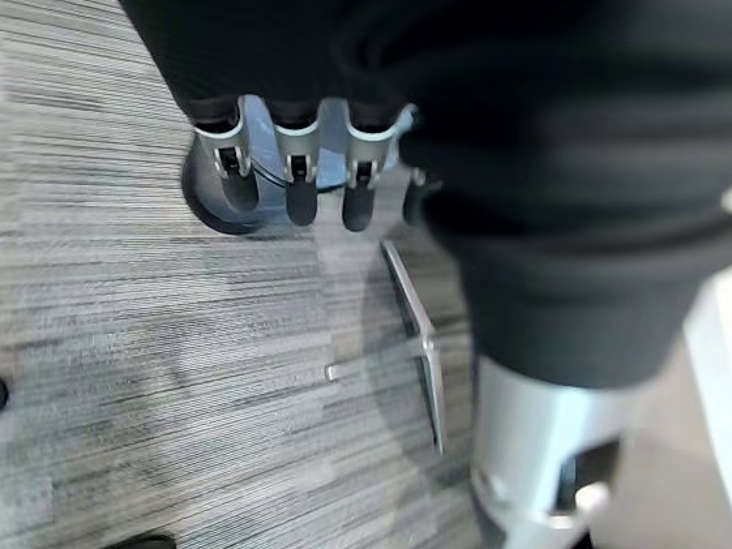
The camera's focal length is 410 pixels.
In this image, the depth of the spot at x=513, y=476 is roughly 7.4 centimeters.
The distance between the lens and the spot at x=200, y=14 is 7.4 centimeters.
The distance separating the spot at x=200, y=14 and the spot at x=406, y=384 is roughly 73.0 centimeters.
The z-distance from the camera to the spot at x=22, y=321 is 46.8 centimeters.
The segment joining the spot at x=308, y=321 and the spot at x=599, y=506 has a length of 60.8 centimeters.
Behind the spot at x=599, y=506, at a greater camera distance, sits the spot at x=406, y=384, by 68.1 centimeters.
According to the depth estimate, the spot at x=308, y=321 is 66.2 centimeters from the camera.
